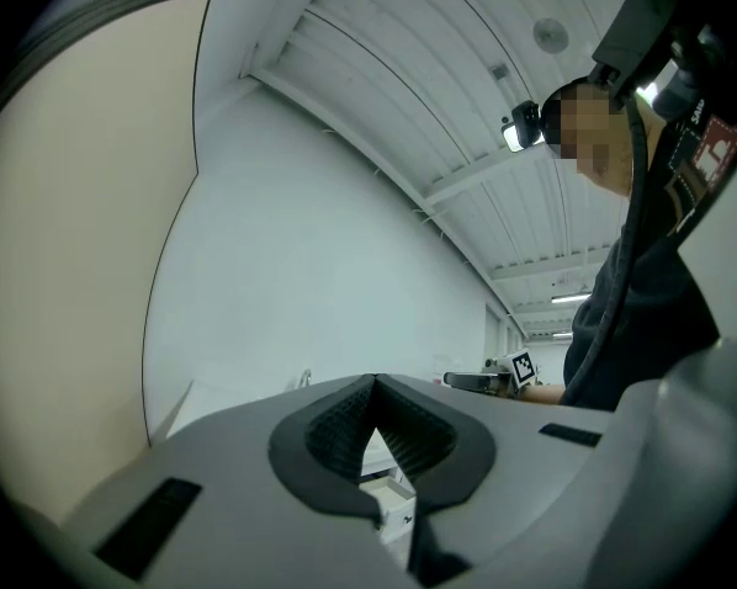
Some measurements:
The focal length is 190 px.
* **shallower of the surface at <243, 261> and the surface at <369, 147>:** the surface at <243, 261>
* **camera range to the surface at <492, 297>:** 3.31 m
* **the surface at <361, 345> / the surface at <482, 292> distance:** 2.66 m
